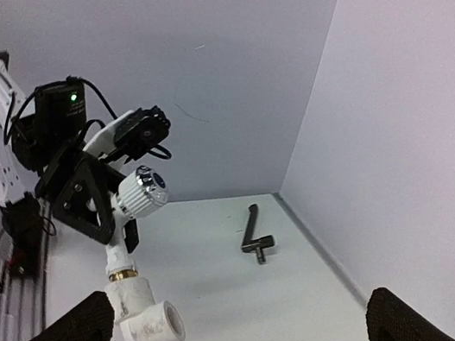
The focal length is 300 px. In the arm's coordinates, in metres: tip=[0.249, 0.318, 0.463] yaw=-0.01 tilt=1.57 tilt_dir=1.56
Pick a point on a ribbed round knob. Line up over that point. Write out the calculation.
Ribbed round knob: at (142, 192)
Spot straight below the gripper: below the image
Gap right in the image: about -0.070 m
Gap up in the image: about 0.128 m
Image right, in the arm's axes = (cos(yaw), sin(yaw)) = (cos(-0.01), sin(-0.01)) = (1.000, -0.010)
Image up, in the arm's axes = (-sin(yaw), cos(yaw)) = (0.010, 1.000)
Move = gap right * image right + gap up * image up = -0.070 * (1.000, -0.010) + 0.128 * (0.010, 1.000) = (-0.069, 0.129) m
New position = tip + move = (0.249, 0.318) + (-0.069, 0.129) = (0.180, 0.447) m
Length of the move = sqrt((-0.069)^2 + 0.129^2) = 0.146 m
Lined up already (within 0.02 m)? 0.146 >= 0.02, so no
